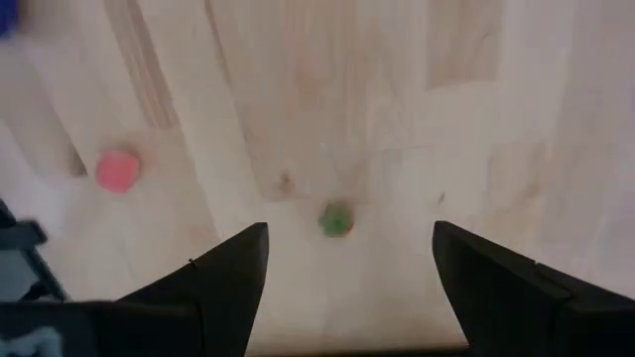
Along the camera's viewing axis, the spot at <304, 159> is 25.6 centimeters out.
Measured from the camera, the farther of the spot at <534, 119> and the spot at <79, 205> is the spot at <79, 205>.
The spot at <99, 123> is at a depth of 24.7 centimeters.
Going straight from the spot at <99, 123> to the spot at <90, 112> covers 1.0 centimeters.
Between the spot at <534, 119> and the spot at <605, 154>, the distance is 6.9 centimeters.
